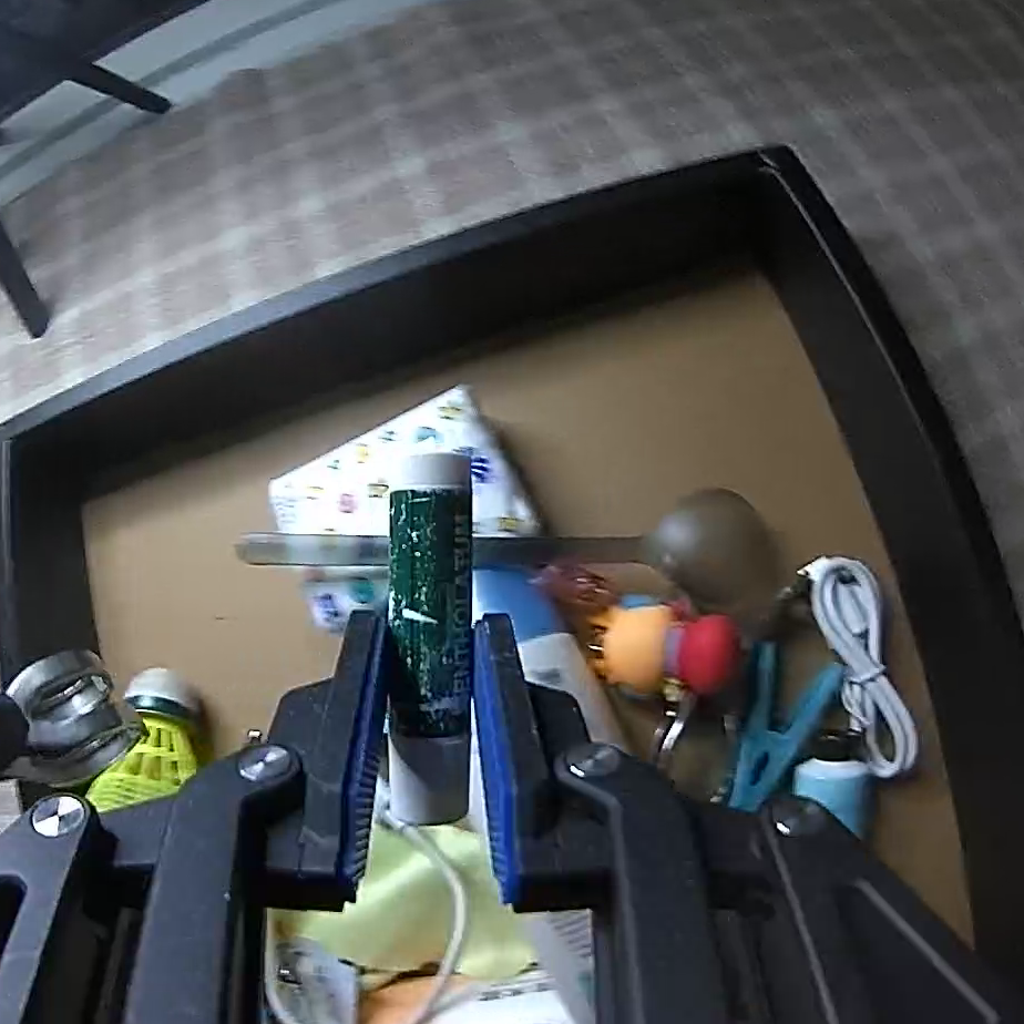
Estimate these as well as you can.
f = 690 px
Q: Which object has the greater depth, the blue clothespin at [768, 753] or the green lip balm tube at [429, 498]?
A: the blue clothespin
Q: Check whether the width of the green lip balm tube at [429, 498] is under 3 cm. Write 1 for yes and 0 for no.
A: 1
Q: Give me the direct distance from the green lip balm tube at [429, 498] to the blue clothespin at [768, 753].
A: 14.8 cm
